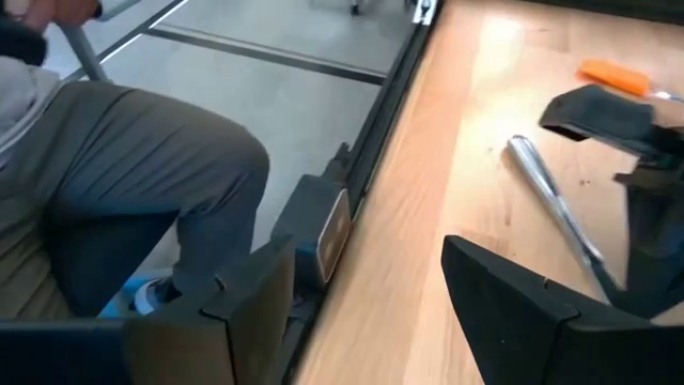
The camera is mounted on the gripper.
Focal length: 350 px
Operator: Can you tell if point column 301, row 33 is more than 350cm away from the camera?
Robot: No.
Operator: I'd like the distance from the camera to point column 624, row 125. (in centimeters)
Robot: 17.9cm.
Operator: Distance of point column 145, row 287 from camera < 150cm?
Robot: Yes.
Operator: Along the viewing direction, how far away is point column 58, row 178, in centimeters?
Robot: 50.7cm.
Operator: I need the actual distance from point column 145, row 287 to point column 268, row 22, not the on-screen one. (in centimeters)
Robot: 171.2cm.
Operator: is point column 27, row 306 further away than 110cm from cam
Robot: No.
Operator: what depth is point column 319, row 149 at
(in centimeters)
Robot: 142.3cm.
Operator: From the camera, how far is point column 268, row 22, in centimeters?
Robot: 205.1cm.
